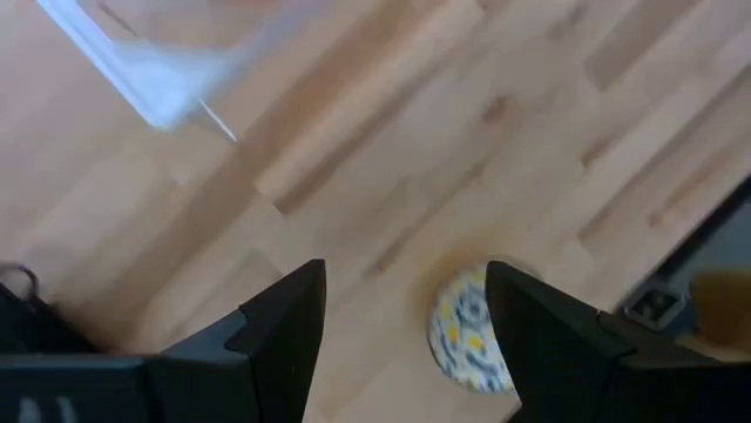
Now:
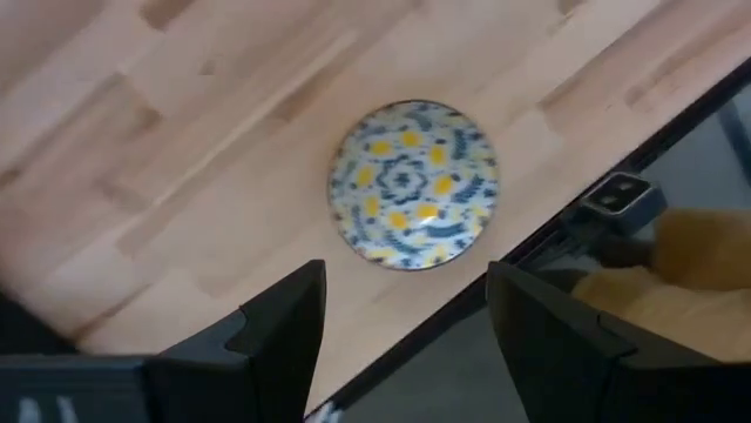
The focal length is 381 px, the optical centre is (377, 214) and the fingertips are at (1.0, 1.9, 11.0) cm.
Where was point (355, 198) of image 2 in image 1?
[441, 329]
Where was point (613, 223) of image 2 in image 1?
[656, 333]
